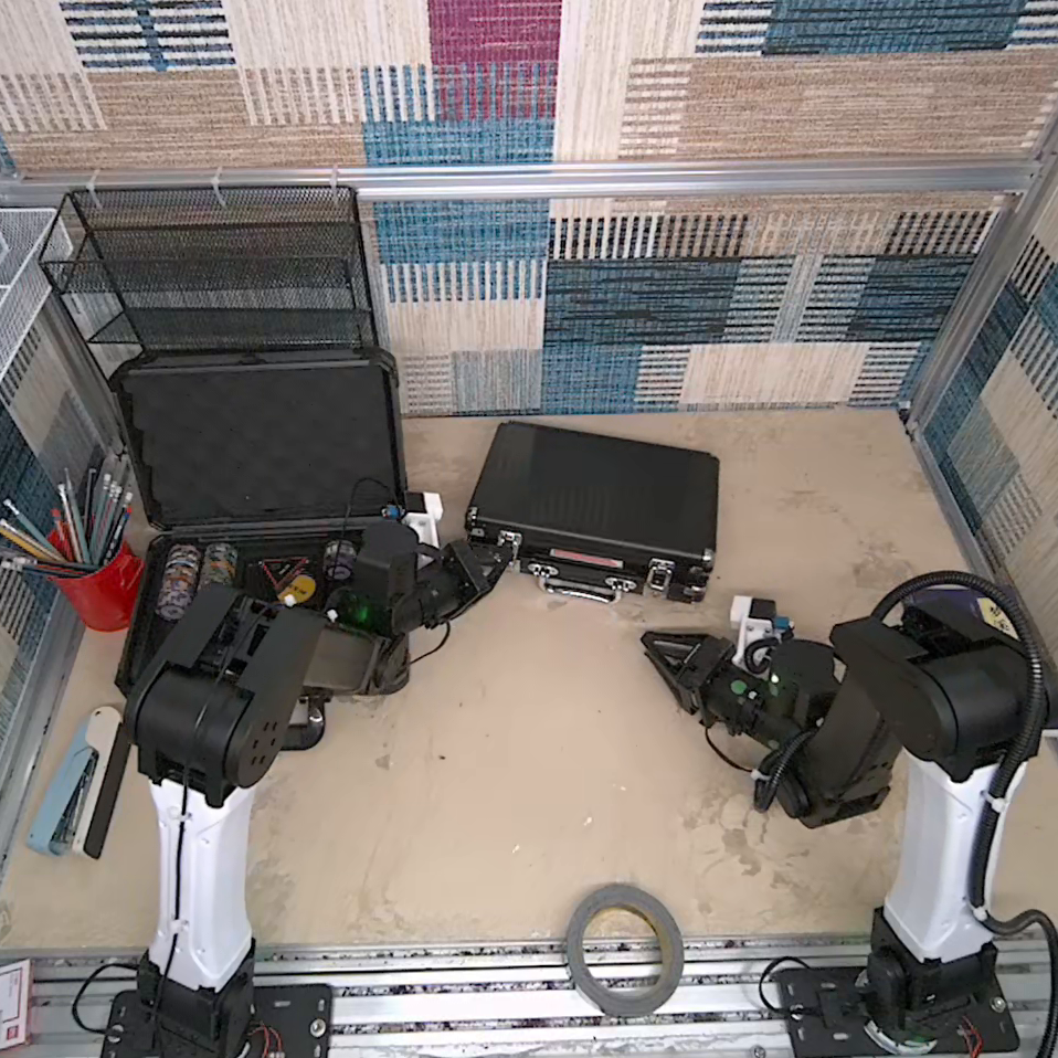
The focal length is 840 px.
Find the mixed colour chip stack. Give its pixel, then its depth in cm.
(176, 583), 100.5 cm
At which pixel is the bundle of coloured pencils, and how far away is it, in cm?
(77, 536), 97.7 cm
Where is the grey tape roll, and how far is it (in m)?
(614, 896), 0.796 m
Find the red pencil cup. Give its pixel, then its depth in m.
(105, 594), 0.947 m
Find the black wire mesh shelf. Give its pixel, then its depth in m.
(159, 272), 1.069 m
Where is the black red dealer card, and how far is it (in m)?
(279, 571), 1.044 m
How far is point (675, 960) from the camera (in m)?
0.762
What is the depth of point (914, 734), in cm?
56.9
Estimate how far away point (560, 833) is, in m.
0.855
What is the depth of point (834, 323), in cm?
115.9
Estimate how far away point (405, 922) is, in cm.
81.0
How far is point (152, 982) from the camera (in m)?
0.642
